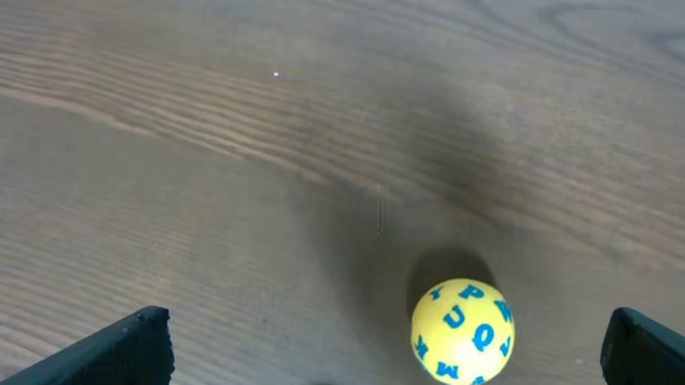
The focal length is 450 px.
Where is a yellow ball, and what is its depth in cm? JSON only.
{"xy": [463, 322], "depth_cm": 26.3}
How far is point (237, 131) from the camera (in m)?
0.40
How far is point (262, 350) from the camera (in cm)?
31.4
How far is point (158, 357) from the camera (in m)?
0.09
